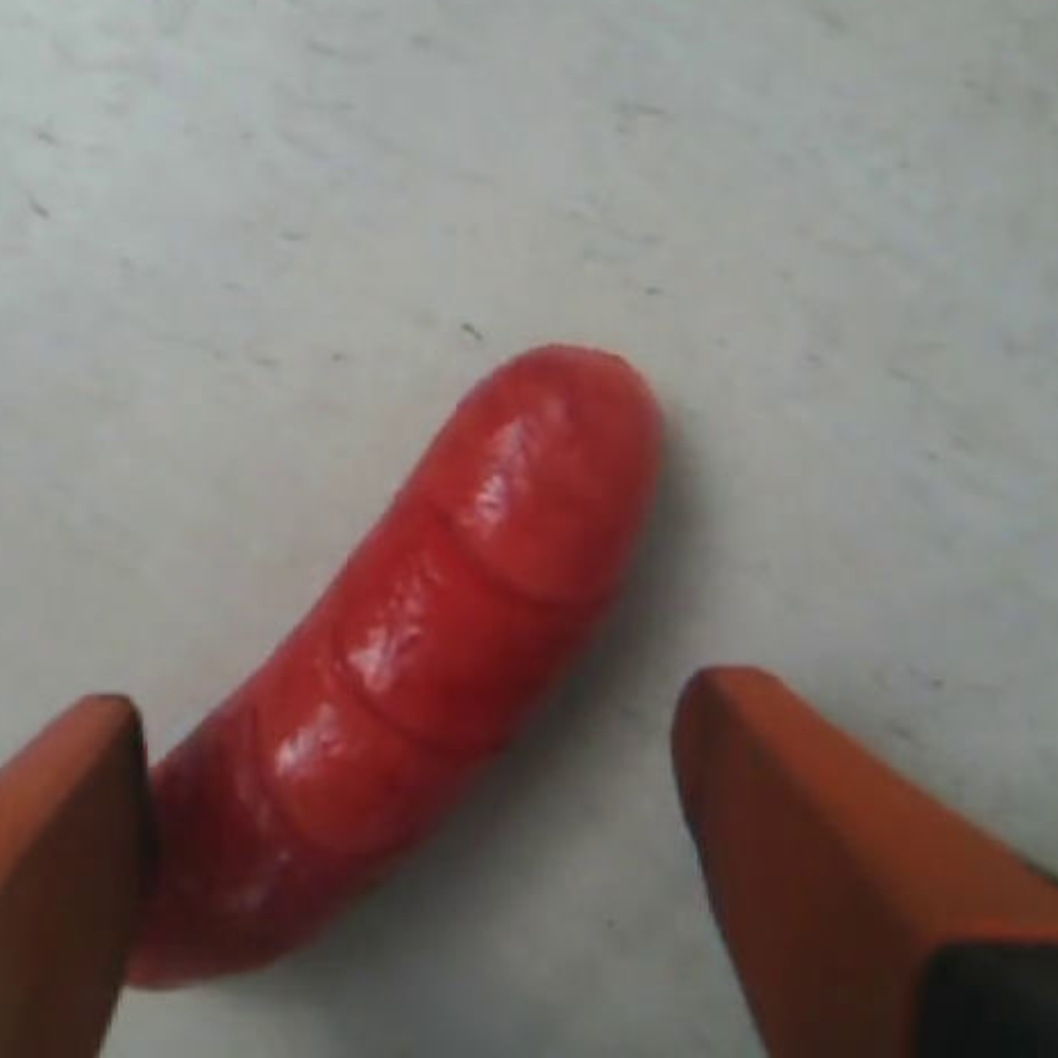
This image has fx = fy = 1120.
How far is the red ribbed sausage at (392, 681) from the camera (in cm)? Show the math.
Real size ≈ 8.9 cm
Edge pixels: (138, 986), (644, 381)
Size in the image = sqrt((644 - 138)^2 + (986 - 381)^2) = 789 px
Distance = focal length * real size / size in the image = 1120 * 8.9 / 789 = 12.6 cm
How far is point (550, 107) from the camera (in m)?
0.143
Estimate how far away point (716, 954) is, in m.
0.147
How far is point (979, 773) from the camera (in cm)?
14.3
